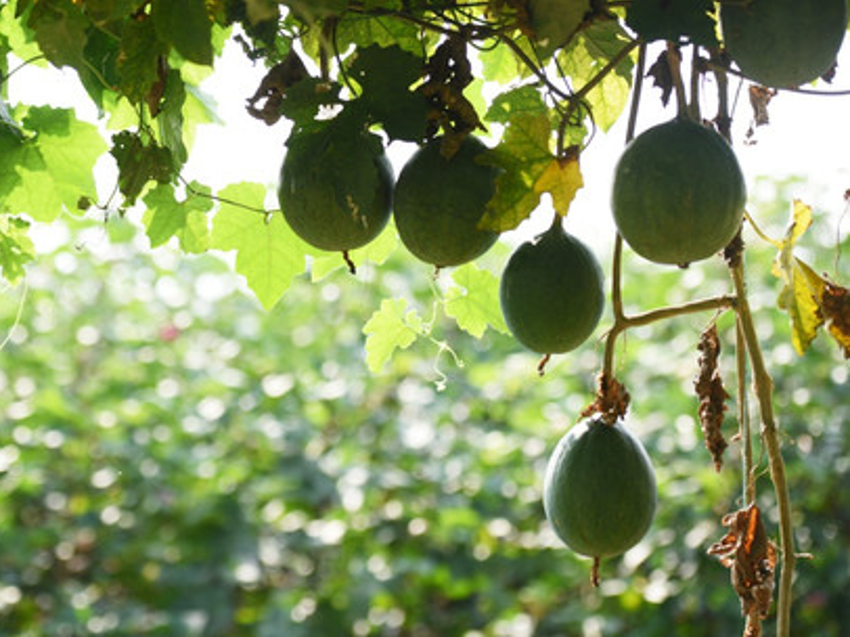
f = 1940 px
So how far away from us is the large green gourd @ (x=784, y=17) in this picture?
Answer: It's 4.9ft away.
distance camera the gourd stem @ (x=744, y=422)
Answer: It's about 6.0ft away.
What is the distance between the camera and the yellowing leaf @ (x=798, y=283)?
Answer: Somewhere near 5.4ft.
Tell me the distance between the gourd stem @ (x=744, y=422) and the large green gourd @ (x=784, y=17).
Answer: Best guess: 1.5ft.
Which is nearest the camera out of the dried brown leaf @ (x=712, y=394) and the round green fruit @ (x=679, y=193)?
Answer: The round green fruit is closer to the camera.
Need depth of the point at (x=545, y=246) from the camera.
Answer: Looks like 5.5ft.
